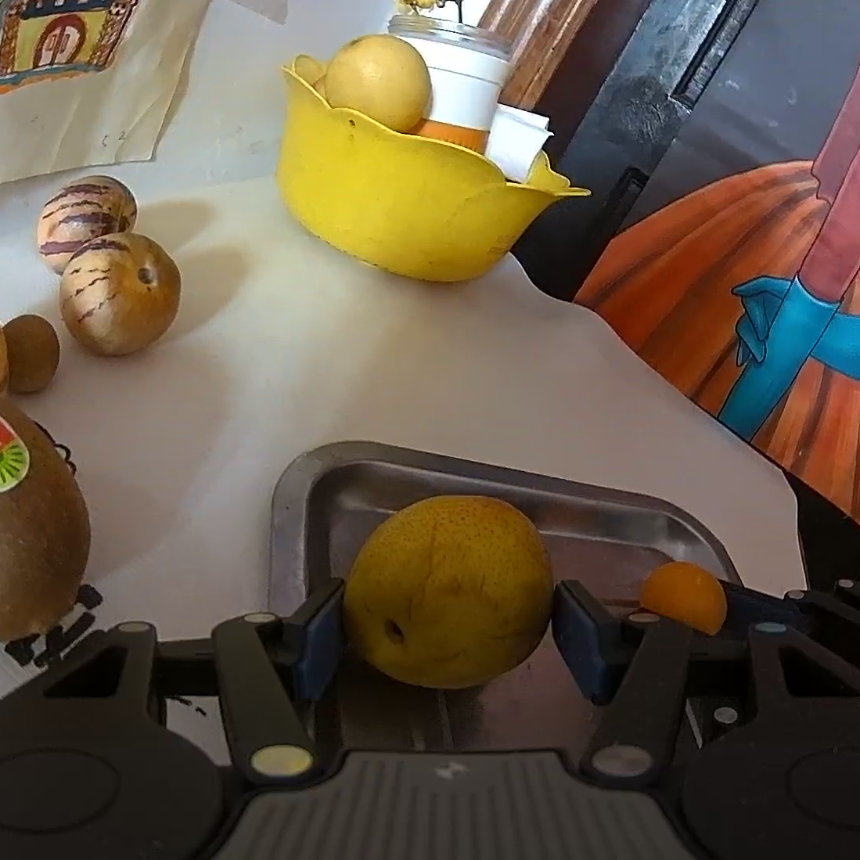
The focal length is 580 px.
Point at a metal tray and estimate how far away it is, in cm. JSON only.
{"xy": [604, 539], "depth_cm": 24.5}
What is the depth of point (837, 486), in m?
0.70
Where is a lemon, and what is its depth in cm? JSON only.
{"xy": [378, 77], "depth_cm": 24.0}
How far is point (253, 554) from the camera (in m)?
0.17
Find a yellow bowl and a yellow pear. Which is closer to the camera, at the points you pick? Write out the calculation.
Yellow bowl: at (417, 207), depth ≈ 29.6 cm
Yellow pear: at (447, 588), depth ≈ 12.1 cm
Comparison: 12.1 < 29.6
Closer: yellow pear
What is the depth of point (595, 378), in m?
0.38
